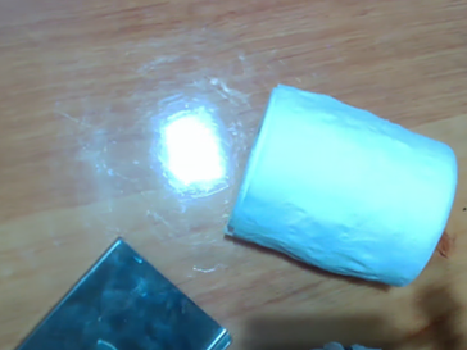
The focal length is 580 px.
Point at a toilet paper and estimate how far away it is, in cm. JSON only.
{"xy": [348, 191], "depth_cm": 30.7}
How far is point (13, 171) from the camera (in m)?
0.383
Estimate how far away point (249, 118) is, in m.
0.391
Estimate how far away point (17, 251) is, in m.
0.383
